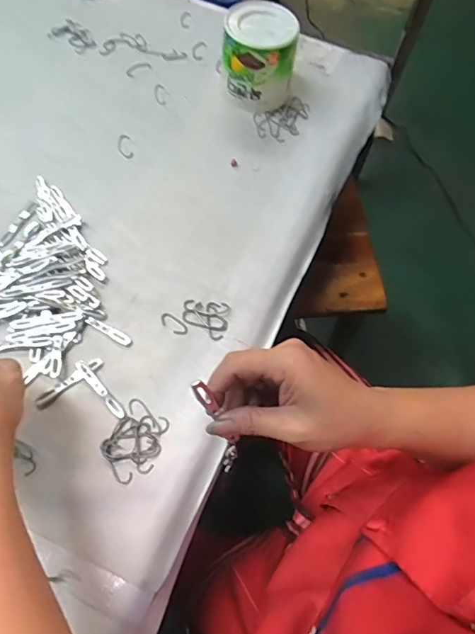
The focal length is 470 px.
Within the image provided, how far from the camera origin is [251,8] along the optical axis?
0.585m

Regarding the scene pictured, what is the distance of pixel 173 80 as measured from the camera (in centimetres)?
65.3

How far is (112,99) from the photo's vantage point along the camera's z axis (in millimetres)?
633

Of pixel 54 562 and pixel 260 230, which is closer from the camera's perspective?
pixel 54 562

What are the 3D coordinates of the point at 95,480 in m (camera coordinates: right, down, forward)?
(-0.124, 0.143, 0.407)

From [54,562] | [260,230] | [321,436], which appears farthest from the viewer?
[260,230]

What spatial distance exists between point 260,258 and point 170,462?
0.804 feet

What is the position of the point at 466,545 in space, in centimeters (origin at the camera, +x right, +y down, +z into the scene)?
(12.4, 12.4, 25.2)

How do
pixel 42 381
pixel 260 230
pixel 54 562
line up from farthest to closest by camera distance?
pixel 260 230 → pixel 42 381 → pixel 54 562

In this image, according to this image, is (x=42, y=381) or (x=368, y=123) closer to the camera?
(x=42, y=381)

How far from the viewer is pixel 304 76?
674 millimetres

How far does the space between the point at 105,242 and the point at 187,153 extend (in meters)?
0.173

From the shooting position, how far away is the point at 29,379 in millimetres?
442

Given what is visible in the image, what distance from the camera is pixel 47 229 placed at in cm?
52.2

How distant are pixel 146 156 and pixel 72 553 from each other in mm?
449

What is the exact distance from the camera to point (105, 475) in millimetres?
410

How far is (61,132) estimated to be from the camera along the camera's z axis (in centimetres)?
60.1

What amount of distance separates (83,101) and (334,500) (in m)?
0.580

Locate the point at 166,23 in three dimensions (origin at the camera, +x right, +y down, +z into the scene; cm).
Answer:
(-10.9, -44.8, 71.2)

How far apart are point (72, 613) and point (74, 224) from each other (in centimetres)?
37.6

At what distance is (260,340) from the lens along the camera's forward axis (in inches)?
18.99

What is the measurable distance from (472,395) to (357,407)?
0.102m

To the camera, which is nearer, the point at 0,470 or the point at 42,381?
the point at 0,470
